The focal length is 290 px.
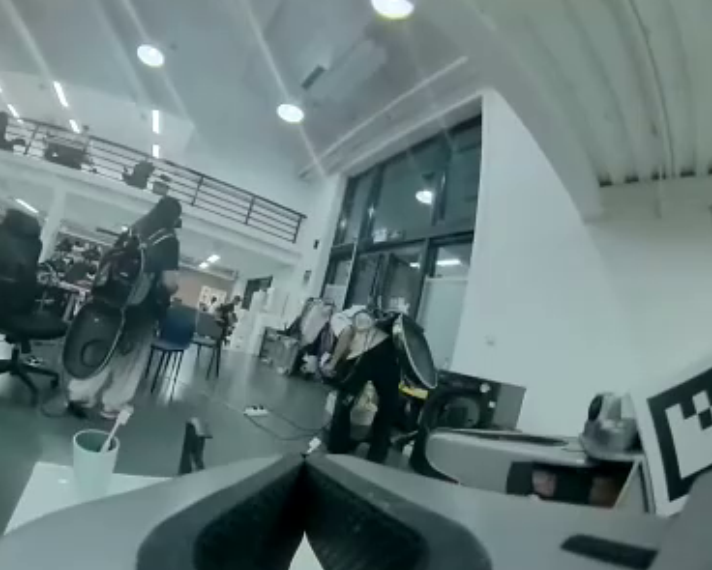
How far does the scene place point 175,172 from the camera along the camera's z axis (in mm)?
5529

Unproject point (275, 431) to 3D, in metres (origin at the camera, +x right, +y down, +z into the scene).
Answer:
(-0.620, 1.193, 2.112)

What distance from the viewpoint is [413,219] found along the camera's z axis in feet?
15.560

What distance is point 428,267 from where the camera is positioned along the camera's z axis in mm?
4168

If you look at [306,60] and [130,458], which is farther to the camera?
[306,60]

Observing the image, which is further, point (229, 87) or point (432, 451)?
point (229, 87)

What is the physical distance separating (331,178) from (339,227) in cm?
127.0

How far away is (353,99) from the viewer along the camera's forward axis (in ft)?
16.503

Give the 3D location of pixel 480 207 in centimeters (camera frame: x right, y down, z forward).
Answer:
(146.1, -90.4, 336.4)

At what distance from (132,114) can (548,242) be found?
795.6cm

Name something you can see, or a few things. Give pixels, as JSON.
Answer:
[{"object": "clear cup", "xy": [93, 460]}]

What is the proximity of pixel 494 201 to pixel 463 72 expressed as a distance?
2182 mm

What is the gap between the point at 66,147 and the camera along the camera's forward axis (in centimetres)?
406.7

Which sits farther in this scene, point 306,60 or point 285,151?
point 285,151

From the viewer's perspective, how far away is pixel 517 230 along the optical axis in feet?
9.650

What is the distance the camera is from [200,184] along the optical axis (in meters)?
5.796

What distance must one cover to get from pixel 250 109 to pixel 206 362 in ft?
17.457

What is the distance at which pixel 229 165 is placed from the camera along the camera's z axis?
617.2cm
